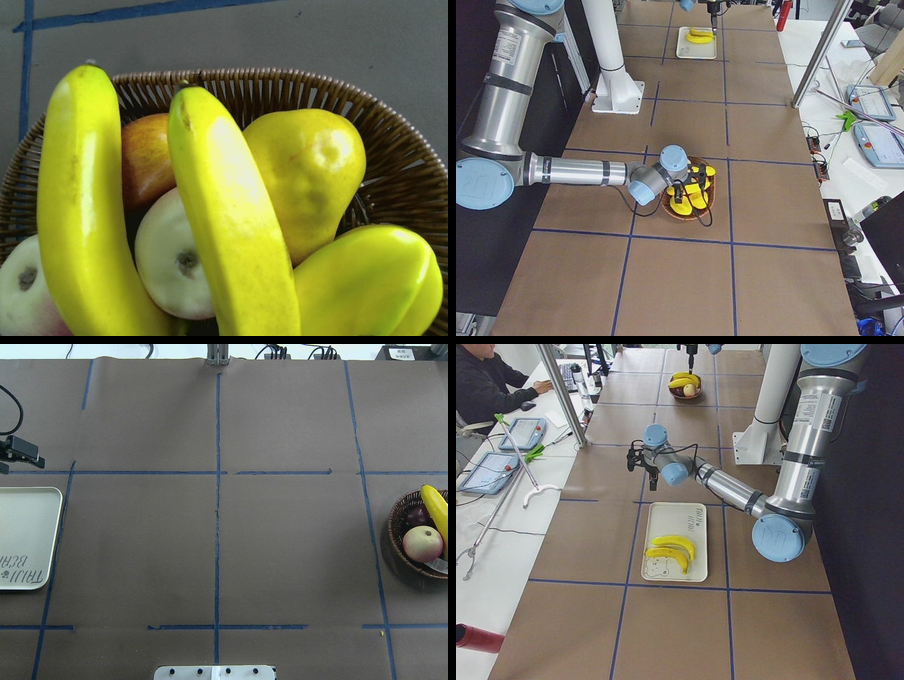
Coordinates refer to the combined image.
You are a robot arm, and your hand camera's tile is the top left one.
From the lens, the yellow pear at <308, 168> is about 15 cm away.
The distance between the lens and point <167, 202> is 18 cm.
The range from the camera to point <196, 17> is 26 cm.
